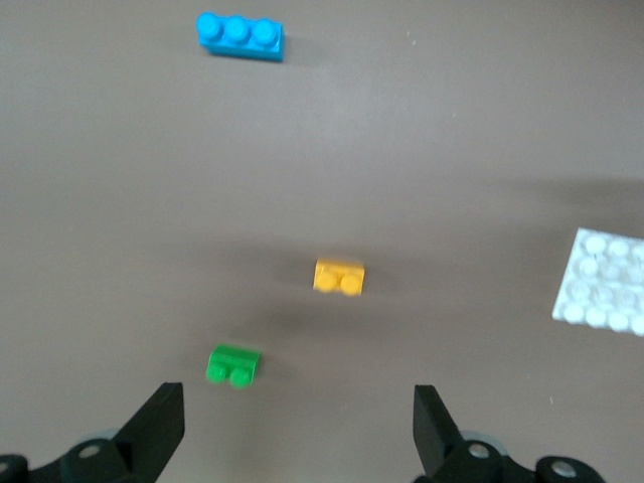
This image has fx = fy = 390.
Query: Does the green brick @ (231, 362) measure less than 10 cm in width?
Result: Yes.
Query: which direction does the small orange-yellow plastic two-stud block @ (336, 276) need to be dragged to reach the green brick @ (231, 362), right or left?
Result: Left.
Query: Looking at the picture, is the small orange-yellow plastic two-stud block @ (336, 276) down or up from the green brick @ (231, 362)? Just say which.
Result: Up.
